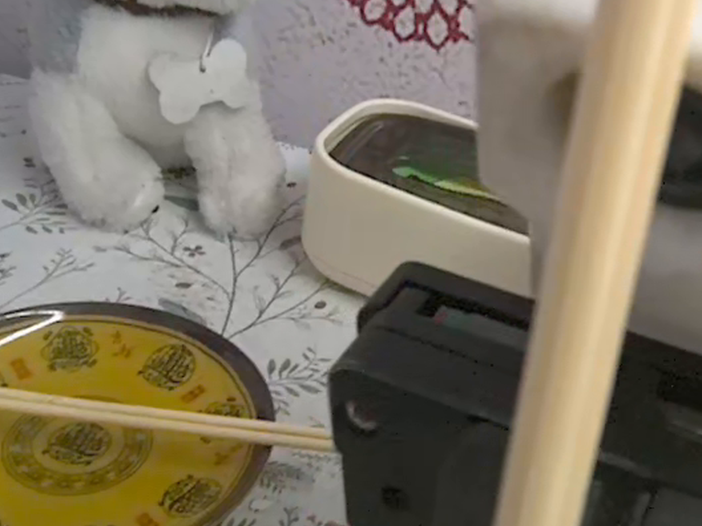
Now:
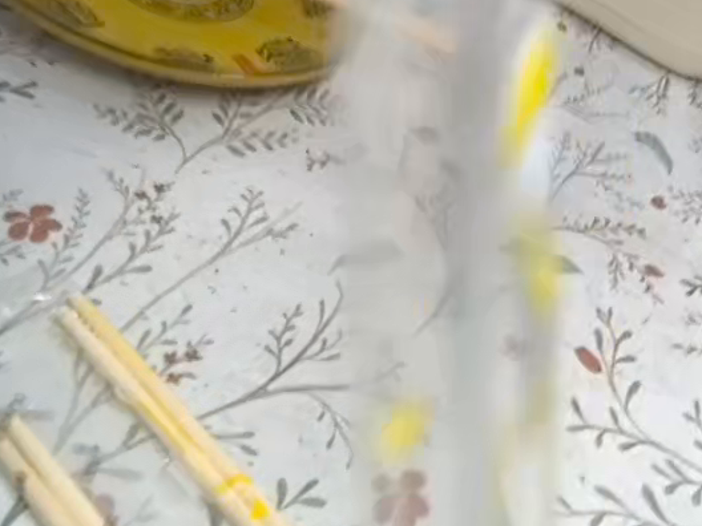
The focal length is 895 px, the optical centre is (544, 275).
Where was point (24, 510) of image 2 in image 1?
out of view
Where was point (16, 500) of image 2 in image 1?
out of view
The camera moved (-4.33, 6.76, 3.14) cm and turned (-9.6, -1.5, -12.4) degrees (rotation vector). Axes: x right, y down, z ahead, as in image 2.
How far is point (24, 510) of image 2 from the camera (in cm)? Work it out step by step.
Match in image 1: out of view, so can't triangulate
Depth ~ 18.4 cm
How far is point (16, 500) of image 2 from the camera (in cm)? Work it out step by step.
Match in image 1: out of view, so can't triangulate
Depth ~ 18.4 cm
